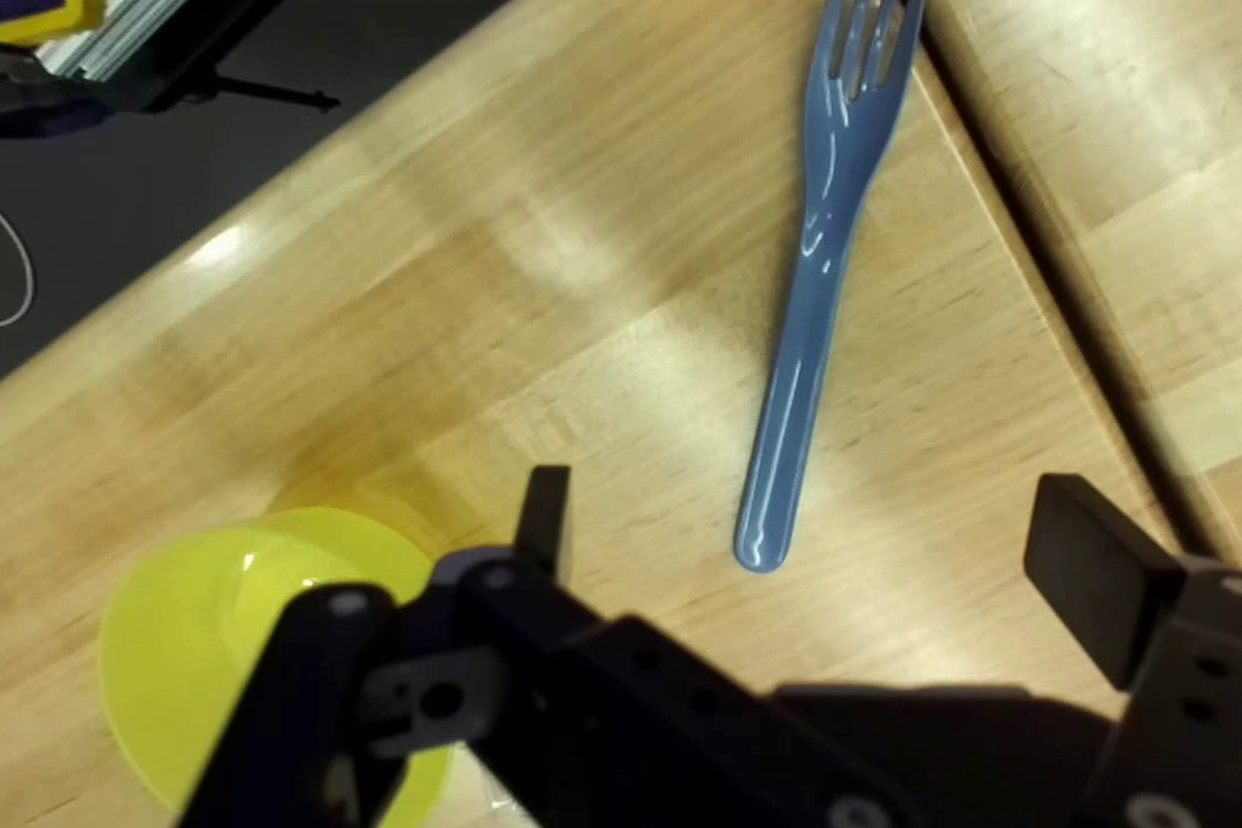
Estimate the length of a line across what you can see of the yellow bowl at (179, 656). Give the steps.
Real span ~ 10.6 cm
Edges: (111, 728), (351, 513)
Apparent span = sqrt((351 - 111)**2 + (728 - 513)**2) = 322 px
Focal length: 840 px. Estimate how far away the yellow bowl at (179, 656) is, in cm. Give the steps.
Distance from the camera = focal length * real span / apparent span = 840 * 10.6 / 322 = 27.7 cm
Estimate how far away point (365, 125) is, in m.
0.258
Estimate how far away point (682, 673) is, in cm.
9.0
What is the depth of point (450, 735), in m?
0.117
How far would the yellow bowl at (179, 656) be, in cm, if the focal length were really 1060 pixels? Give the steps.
Distance from the camera = focal length * real span / apparent span = 1060 * 10.6 / 322 = 34.9 cm
